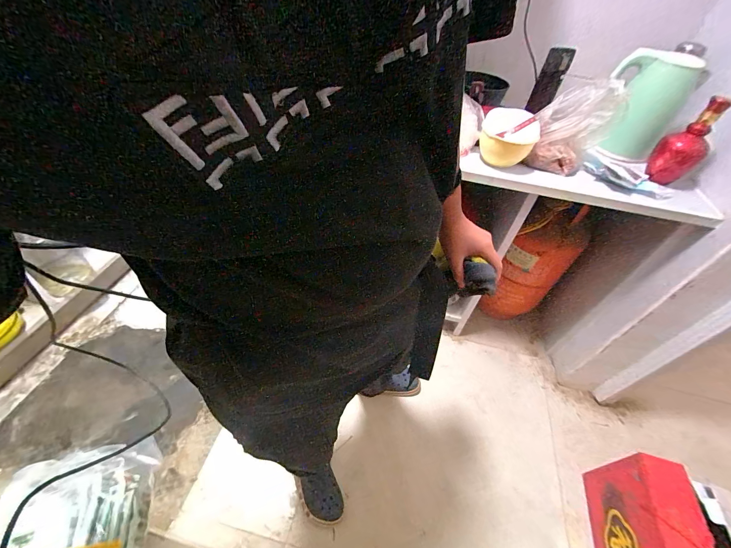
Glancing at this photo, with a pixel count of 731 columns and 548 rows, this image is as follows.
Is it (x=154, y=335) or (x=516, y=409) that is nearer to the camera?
(x=516, y=409)

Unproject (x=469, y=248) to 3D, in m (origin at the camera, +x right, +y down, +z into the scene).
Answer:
(0.173, -0.043, 0.526)

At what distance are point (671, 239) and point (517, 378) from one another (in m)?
0.68

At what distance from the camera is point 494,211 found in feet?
3.29

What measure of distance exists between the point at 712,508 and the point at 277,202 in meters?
1.19

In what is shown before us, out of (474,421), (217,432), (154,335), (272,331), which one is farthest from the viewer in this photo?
(154,335)

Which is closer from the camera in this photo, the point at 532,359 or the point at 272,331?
the point at 272,331

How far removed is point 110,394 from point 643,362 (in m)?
1.80

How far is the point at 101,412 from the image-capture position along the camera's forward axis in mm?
1049

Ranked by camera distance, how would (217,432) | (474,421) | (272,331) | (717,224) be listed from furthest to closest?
(474,421) > (217,432) > (717,224) > (272,331)

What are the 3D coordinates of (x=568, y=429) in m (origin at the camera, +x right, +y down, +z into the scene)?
(0.739, 0.568, 1.148)

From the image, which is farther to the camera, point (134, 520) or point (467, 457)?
point (467, 457)

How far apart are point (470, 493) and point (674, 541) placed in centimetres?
47.5

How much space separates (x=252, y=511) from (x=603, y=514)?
98.9 centimetres

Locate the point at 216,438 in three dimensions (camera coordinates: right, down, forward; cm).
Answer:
(-48.3, 53.4, 102.3)

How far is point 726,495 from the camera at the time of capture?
2.481 feet

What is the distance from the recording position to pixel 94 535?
376mm

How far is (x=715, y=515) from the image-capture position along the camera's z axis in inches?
29.07

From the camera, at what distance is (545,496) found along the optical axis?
988mm

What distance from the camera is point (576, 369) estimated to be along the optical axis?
1189 mm

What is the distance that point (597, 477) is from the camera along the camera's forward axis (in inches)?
37.11

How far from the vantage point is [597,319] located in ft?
3.71

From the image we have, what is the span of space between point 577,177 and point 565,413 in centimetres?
85.0
